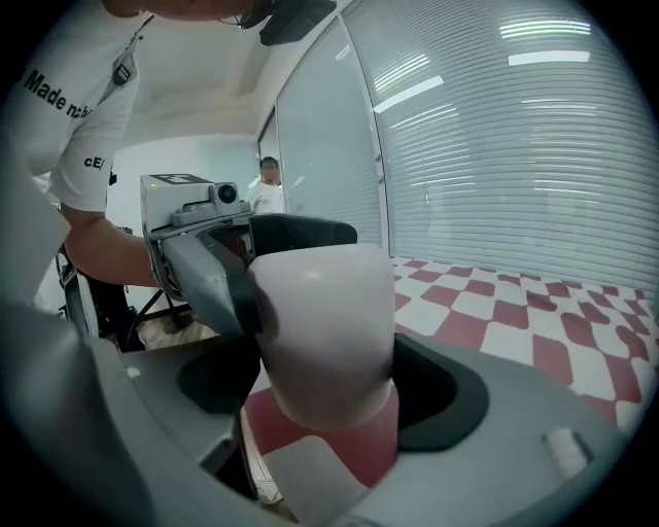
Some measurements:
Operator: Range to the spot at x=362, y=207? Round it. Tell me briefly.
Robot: The spot at x=362, y=207 is at a depth of 28 inches.
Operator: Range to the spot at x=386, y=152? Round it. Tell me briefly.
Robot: The spot at x=386, y=152 is at a depth of 21 inches.
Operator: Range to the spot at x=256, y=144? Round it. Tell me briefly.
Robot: The spot at x=256, y=144 is at a depth of 76 inches.
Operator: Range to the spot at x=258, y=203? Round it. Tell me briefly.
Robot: The spot at x=258, y=203 is at a depth of 60 inches.
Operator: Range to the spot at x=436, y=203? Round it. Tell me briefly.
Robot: The spot at x=436, y=203 is at a depth of 18 inches.
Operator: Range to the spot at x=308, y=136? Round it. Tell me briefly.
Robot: The spot at x=308, y=136 is at a depth of 36 inches.
